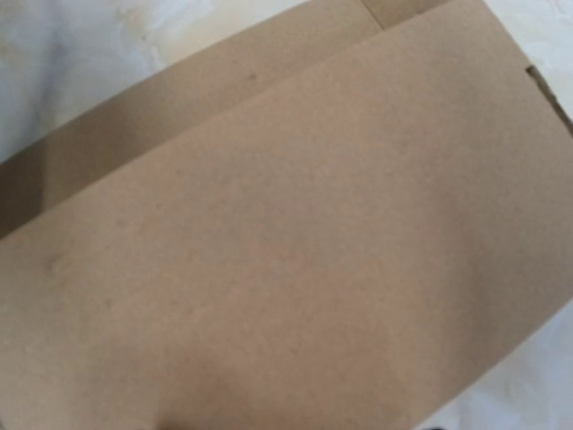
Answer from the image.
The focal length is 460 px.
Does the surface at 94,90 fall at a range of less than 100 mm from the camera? no
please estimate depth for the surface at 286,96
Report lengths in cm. about 11.4 cm
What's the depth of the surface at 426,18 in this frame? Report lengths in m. about 0.121 m
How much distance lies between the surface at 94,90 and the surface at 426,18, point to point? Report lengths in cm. about 12.3 cm
